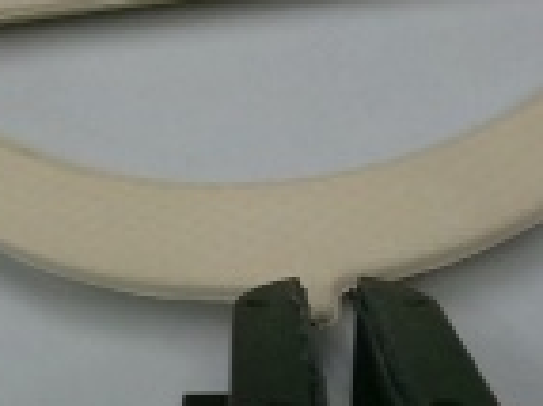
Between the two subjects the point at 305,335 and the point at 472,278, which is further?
the point at 472,278

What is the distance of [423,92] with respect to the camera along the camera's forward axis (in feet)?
0.462

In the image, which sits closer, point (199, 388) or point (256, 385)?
point (256, 385)

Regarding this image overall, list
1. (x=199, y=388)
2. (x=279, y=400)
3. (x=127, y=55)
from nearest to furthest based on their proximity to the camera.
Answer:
1. (x=279, y=400)
2. (x=199, y=388)
3. (x=127, y=55)

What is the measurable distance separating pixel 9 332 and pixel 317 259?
50 mm

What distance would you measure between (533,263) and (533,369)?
0.017 metres

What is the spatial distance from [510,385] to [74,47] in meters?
0.098

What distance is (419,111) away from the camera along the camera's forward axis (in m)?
0.138

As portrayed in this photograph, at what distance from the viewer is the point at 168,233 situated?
0.362 ft

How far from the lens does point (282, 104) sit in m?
0.142

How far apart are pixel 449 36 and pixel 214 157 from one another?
47mm

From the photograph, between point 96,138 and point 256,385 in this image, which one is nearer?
point 256,385

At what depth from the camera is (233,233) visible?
10.4cm

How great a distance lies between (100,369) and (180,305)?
0.052 ft

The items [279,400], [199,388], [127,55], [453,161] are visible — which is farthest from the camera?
[127,55]

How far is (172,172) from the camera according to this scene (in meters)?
0.135

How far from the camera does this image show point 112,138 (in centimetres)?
14.1

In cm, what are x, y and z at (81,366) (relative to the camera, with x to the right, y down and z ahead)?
(-2.7, 2.3, 11.6)

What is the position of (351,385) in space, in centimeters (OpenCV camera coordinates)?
(0.9, 2.0, 8.9)

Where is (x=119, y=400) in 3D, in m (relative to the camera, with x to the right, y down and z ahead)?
(-0.021, 0.027, 0.112)

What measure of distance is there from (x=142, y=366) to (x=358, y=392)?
3.9cm

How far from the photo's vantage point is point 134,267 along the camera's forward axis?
11.8cm

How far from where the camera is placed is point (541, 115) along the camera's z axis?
0.132m
